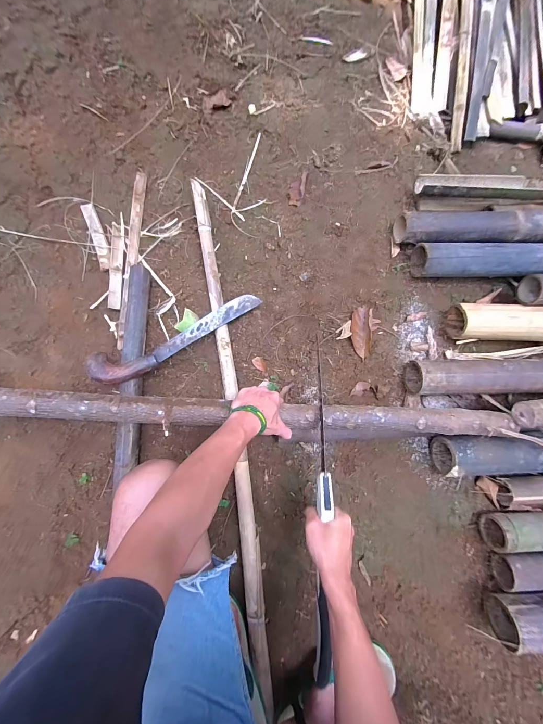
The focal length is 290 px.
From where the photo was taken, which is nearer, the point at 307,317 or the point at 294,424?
the point at 294,424

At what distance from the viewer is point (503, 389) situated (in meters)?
0.64

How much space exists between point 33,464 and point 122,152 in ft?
2.52

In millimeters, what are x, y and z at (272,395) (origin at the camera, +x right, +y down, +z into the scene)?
(0, 66, 556)

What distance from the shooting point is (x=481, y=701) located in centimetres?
58.2

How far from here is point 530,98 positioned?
2.745ft

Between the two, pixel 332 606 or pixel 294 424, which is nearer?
pixel 332 606

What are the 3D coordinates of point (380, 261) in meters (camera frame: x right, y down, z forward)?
(0.262, -0.241, 0.726)

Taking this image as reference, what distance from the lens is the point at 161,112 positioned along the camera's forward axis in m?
0.77

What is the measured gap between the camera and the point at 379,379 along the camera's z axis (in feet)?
2.26

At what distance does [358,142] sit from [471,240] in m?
0.39

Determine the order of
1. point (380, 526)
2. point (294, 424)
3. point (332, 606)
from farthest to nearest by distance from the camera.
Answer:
1. point (380, 526)
2. point (294, 424)
3. point (332, 606)

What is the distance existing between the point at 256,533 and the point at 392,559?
296mm

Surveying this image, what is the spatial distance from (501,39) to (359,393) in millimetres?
1006

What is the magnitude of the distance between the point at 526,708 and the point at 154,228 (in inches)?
50.81

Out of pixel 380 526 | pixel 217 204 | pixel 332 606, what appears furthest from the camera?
pixel 217 204

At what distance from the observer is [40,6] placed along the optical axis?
2.462 feet

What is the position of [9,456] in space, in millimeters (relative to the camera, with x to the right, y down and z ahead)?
(-559, 203, 594)

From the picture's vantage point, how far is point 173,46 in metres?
0.79

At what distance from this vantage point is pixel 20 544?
0.58 metres

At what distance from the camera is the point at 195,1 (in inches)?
31.44

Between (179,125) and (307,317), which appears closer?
(307,317)

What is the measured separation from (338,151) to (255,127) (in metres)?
0.22
